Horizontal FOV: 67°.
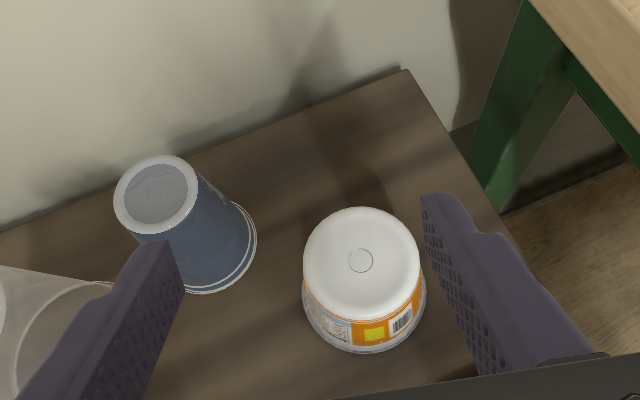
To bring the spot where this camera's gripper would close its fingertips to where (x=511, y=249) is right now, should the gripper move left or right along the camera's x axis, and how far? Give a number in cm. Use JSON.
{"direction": "right", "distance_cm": 5.1}

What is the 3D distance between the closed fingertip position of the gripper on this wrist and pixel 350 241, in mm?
101

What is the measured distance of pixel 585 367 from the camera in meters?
0.061

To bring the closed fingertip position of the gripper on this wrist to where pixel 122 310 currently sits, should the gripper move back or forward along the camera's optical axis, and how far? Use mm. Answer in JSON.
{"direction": "back", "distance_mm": 35}

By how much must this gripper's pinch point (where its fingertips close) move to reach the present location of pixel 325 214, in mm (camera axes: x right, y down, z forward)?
(11, -4, 176)

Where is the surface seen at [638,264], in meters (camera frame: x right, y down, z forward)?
(0.512, 0.104, 0.772)

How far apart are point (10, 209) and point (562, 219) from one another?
78.7 cm

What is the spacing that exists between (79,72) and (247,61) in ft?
0.350

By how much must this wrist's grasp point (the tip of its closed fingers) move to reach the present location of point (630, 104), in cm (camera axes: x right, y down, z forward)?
(13.1, -5.2, 4.0)

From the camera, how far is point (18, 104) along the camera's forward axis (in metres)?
0.291

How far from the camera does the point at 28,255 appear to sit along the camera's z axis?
0.339 metres

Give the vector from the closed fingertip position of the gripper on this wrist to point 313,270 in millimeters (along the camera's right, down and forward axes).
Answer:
(4, 22, 92)

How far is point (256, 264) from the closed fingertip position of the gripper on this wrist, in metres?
0.173

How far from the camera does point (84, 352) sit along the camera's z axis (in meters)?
0.103

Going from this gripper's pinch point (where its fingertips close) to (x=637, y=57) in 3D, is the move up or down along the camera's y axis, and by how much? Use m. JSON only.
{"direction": "up", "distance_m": 0.067}

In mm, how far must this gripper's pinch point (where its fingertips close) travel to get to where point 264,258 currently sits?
173

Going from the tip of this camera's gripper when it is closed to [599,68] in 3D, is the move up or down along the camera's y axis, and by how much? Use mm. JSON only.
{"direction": "up", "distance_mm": 69}

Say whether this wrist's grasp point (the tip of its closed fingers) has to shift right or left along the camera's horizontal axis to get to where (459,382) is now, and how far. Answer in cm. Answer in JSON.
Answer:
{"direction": "right", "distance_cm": 2.5}

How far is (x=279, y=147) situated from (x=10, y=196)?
205 mm

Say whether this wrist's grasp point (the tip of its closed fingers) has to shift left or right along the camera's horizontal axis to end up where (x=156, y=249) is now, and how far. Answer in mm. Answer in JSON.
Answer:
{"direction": "left", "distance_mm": 42}
